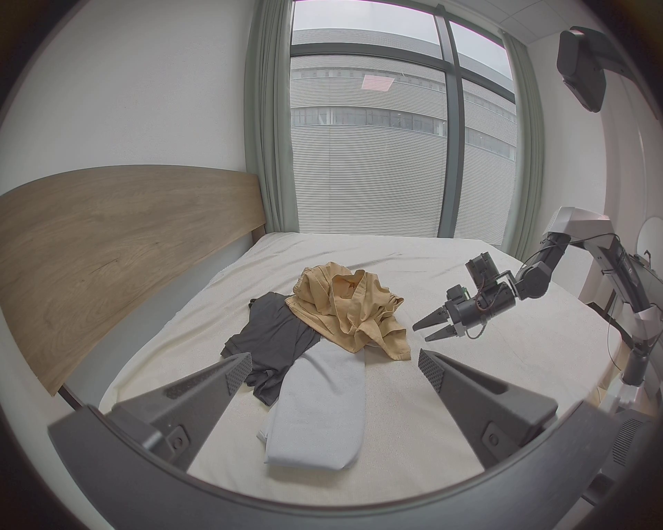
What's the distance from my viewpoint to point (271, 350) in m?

0.354 m

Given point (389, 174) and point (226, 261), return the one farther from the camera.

Point (389, 174)

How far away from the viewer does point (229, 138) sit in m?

0.899 m

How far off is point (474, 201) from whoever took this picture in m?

1.358 m

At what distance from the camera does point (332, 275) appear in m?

0.516 m

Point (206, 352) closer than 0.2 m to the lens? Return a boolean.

False

